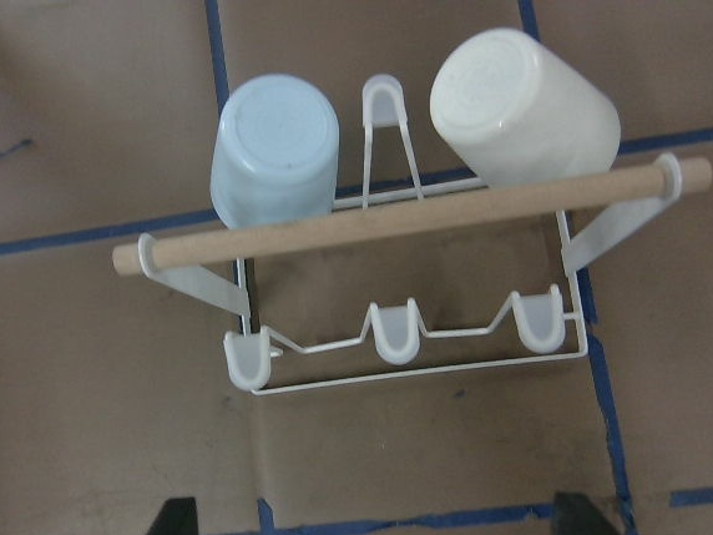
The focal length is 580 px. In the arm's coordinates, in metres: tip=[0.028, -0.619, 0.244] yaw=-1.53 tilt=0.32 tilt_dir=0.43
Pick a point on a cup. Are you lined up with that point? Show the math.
Cup: at (519, 115)
Going straight down, the gripper lands at: (394, 446)
Offset right in the image ≈ 0.067 m
Offset up in the image ≈ 0.157 m
Image right, in the arm's axes = (cos(yaw), sin(yaw)) = (cos(-1.53), sin(-1.53)) = (0.041, -0.999)
Image up, in the arm's axes = (-sin(yaw), cos(yaw)) = (0.999, 0.041)
Move = offset right * image right + offset up * image up = 0.067 * (0.041, -0.999) + 0.157 * (0.999, 0.041) = (0.160, -0.060) m
Target = tip + move = (0.028, -0.619) + (0.160, -0.060) = (0.188, -0.679) m
Distance to move = sqrt(0.160^2 + (-0.060)^2) = 0.171 m
Lined up (within 0.02 m)? 0.171 >= 0.02, so no
